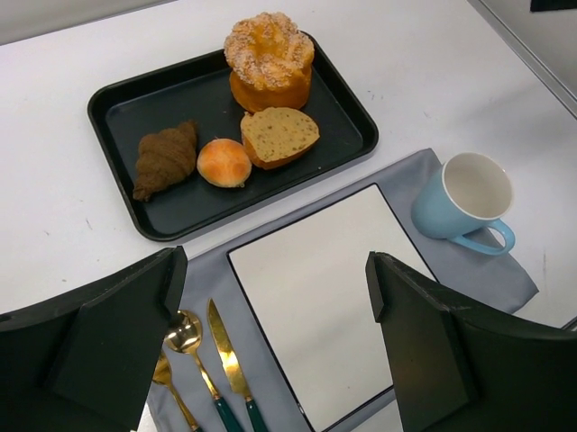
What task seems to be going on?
Setting a table or serving food
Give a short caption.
Robot gripper over a breakfast setting
Is the brown croissant at [164, 157] at less than 10 inches from the camera?
No
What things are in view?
Tray, breads, mug, white board, cloth, cutlery, gripper
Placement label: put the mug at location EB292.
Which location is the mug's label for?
The mug should go at location EB292.
How far is it from the brown croissant at [164, 157] over to the point at [470, 176]?
14.2 inches
whats closer to the camera the point at [499, 390] or the point at [378, 25]
The point at [499, 390]
